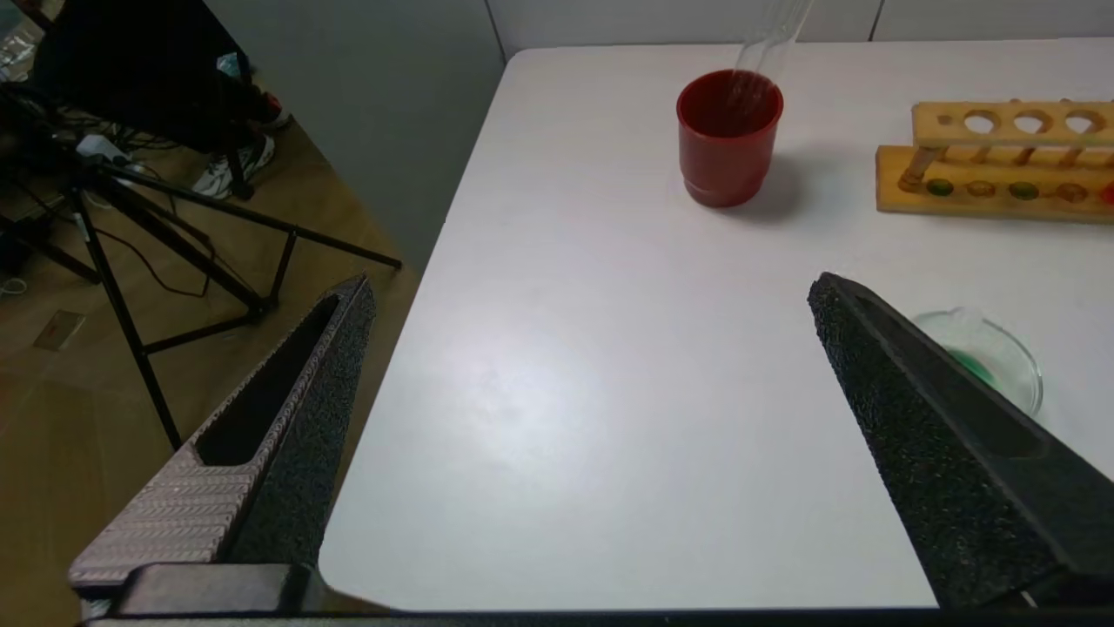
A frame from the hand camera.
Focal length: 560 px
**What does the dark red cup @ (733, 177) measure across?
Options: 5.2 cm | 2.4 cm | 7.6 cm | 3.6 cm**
7.6 cm

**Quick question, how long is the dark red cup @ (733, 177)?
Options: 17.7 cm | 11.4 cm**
11.4 cm

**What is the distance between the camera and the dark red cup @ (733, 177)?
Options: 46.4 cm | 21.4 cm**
46.4 cm

